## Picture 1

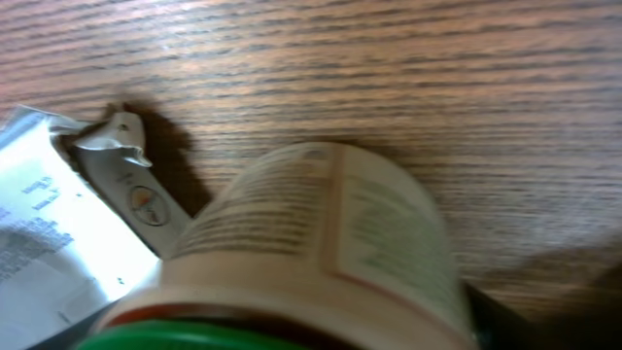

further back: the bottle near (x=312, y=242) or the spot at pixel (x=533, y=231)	The spot at pixel (x=533, y=231)
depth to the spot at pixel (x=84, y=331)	61 millimetres
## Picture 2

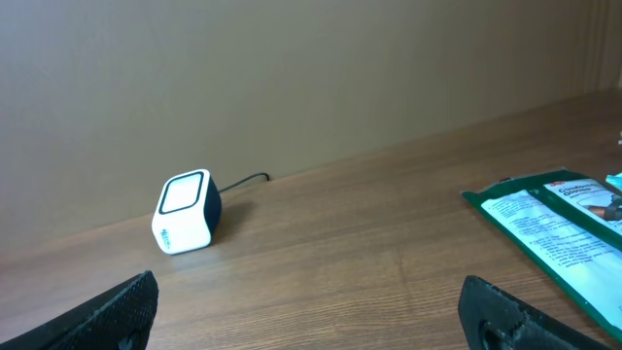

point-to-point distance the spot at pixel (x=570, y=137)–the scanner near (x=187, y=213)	592 millimetres
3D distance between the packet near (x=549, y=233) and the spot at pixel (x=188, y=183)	499 millimetres
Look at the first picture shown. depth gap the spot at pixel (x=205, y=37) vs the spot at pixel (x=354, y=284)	31 millimetres
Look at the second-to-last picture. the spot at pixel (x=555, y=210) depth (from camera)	84 millimetres
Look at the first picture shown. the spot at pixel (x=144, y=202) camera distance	98 millimetres
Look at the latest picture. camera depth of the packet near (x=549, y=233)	317 millimetres
